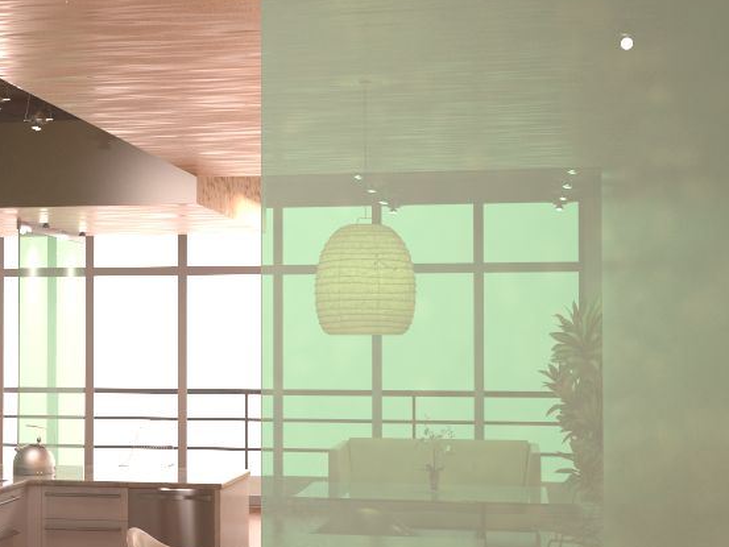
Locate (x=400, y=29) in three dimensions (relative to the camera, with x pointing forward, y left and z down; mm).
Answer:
(2030, -61, -420)

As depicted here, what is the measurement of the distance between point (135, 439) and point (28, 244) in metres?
3.87

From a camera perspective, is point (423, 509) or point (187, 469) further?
point (187, 469)

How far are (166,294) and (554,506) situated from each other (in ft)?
34.2

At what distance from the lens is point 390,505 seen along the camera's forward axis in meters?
1.99

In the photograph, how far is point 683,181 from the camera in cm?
196

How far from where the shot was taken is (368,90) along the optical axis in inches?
80.0

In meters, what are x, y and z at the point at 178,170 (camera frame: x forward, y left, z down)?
(7.57, 1.22, -0.67)

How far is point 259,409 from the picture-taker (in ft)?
39.0

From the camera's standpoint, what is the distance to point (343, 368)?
2013mm

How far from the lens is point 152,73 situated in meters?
4.58

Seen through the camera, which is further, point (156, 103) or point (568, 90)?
point (156, 103)

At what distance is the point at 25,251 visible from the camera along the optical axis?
28.4 feet

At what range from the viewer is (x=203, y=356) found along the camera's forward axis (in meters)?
12.0

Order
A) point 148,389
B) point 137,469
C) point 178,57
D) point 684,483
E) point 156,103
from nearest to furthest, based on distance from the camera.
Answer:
point 684,483
point 178,57
point 156,103
point 137,469
point 148,389

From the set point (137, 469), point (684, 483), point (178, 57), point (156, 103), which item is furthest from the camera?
point (137, 469)

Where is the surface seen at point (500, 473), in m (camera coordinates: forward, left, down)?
(1.97, -0.23, 0.34)

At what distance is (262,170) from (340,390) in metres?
0.41

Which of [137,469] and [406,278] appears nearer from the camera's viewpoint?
[406,278]

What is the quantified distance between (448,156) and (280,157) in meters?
0.29

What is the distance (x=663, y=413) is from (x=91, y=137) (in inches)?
247

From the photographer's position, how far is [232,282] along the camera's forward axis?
12000 mm

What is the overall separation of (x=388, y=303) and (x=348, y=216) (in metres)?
0.17
